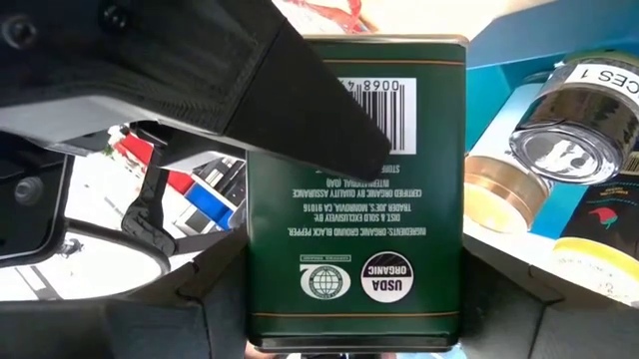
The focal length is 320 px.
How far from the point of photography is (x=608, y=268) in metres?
0.191

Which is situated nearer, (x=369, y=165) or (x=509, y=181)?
(x=369, y=165)

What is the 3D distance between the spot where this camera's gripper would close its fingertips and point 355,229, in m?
0.030

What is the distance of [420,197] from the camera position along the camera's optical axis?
0.263ft

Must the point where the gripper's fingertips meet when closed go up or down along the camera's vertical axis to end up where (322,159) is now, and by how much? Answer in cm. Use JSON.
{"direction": "up", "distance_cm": 2.3}

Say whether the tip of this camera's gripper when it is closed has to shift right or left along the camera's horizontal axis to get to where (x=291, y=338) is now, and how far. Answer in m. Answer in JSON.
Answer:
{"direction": "left", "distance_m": 0.018}

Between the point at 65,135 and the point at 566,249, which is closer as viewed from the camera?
the point at 65,135

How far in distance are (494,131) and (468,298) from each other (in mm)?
172

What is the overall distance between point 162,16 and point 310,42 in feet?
0.106

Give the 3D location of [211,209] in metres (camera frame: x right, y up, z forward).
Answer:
(-1.108, -0.302, 3.313)

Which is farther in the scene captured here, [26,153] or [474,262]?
[26,153]

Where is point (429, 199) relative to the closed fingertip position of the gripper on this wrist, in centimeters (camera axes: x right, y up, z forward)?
(1.7, 1.4, -2.9)

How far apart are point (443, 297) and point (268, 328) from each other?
0.045 m

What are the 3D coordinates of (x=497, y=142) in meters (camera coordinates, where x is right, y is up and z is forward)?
(0.117, 0.025, 0.212)

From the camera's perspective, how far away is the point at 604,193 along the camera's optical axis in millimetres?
215

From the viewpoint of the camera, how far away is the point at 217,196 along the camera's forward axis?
11.017 feet

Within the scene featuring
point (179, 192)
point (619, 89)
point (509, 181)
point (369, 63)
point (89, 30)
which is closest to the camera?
point (89, 30)

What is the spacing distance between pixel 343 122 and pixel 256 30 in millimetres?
27

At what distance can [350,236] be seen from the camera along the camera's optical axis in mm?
80

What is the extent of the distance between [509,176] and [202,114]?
19.4 centimetres

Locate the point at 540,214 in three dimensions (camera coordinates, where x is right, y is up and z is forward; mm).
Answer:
(202, -32, 294)

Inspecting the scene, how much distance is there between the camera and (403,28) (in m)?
0.290

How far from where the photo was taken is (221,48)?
0.210 feet

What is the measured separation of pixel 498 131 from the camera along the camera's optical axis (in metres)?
0.218

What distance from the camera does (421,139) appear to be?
7.9cm

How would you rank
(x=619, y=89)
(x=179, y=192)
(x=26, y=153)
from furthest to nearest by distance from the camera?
1. (x=179, y=192)
2. (x=619, y=89)
3. (x=26, y=153)
